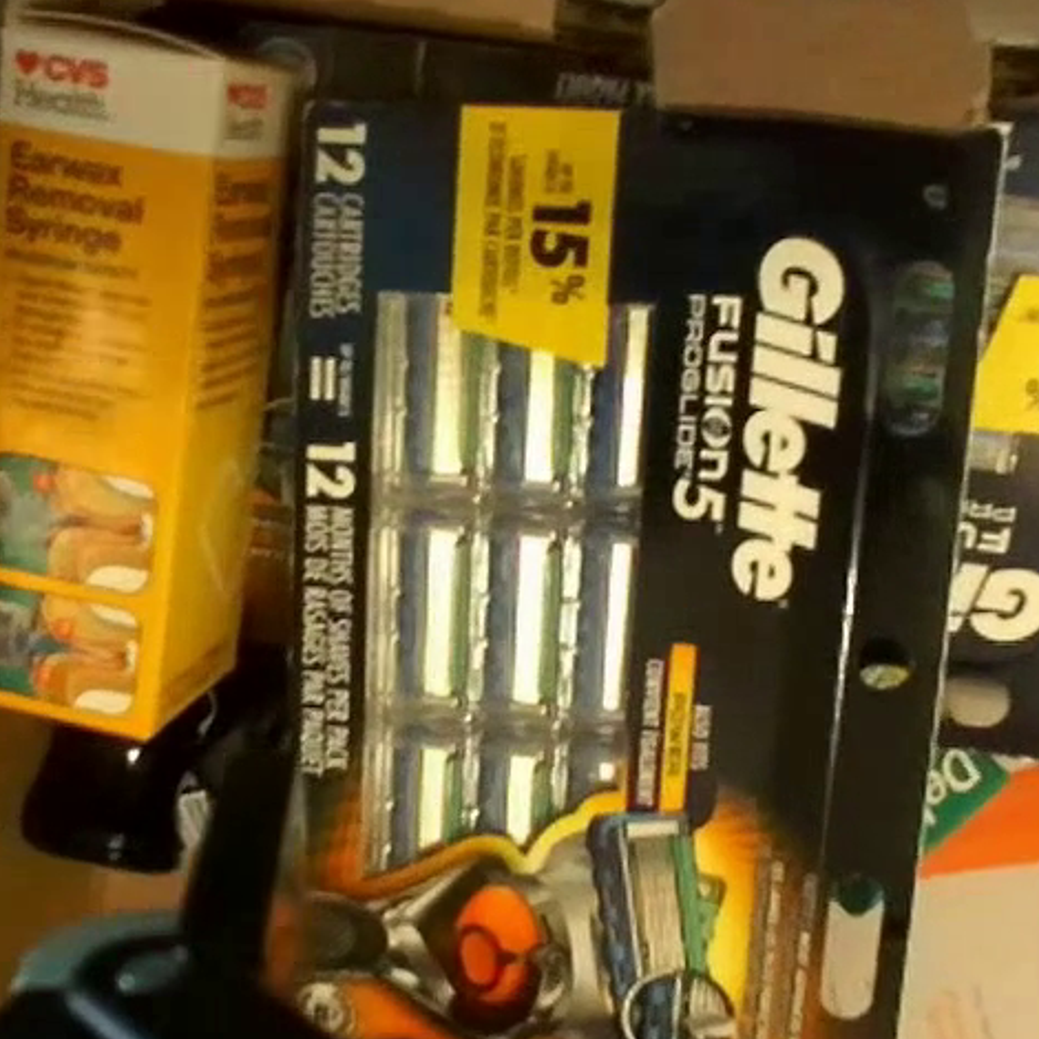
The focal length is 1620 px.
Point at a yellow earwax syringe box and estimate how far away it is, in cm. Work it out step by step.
Location: (105, 372)
Opposite edges: (76, 727), (146, 32)
Apparent size = √((146 - 76)² + (727 - 32)²) = 699 px
Actual size ≈ 13.2 cm
Distance = focal length × actual size / apparent size = 1620 × 13.2 / 699 = 30.6 cm
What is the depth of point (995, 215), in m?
0.310
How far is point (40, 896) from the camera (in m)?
0.388
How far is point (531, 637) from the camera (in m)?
0.331
